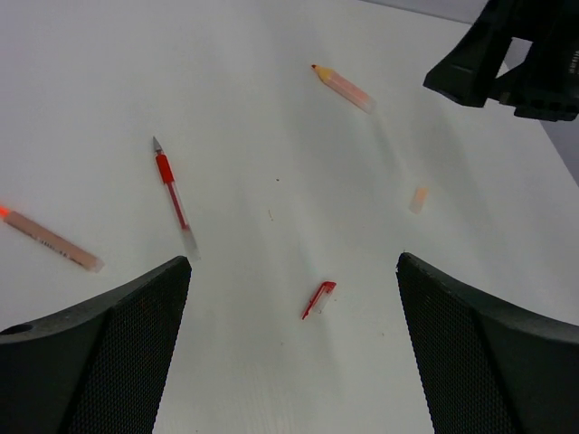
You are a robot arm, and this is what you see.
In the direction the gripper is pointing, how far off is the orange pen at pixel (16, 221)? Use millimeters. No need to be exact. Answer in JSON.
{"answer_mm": 98}

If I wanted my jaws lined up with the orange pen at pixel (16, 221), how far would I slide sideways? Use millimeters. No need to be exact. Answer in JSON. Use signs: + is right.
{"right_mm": -221}

